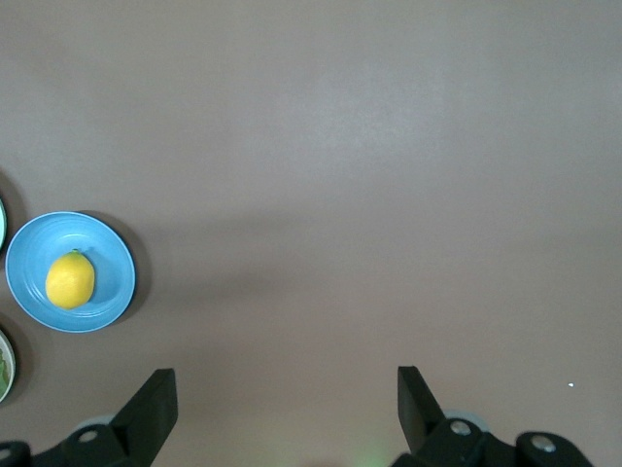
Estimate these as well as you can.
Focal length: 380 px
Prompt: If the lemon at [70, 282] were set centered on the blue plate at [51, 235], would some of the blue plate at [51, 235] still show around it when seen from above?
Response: Yes

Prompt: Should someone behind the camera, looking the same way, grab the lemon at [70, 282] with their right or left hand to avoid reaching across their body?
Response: Left

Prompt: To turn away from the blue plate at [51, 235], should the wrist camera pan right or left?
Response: Right

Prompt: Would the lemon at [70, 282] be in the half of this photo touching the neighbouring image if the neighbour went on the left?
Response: Yes

